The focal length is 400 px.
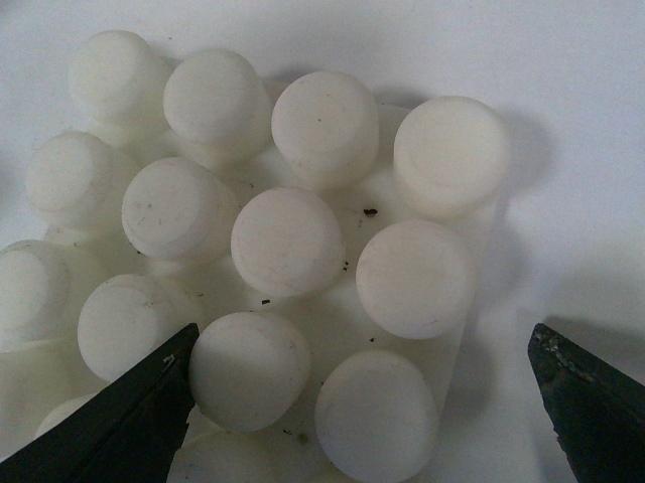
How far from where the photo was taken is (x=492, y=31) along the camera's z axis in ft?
0.415

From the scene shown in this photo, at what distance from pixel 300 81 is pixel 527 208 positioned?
0.073 metres

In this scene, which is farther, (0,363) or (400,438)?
(0,363)

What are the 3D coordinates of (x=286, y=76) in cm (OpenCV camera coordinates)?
(-1.3, -6.0, 14.1)

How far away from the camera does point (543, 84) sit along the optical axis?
0.120 metres

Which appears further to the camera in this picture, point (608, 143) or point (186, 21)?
point (186, 21)

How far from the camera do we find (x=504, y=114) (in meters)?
0.121

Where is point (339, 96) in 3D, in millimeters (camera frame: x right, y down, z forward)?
(4, -36, 96)

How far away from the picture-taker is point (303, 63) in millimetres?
141

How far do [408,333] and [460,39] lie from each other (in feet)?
0.326

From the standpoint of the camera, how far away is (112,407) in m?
0.070

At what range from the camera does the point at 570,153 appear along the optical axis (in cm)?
11.5

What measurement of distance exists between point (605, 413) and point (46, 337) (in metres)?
0.134

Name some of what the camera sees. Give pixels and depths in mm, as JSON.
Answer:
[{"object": "studs", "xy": [414, 280], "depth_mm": 86}]

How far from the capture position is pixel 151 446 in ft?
0.255

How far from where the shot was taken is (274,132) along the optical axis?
0.099 metres

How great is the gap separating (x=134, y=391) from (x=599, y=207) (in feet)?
0.405

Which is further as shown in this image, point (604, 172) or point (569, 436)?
point (604, 172)
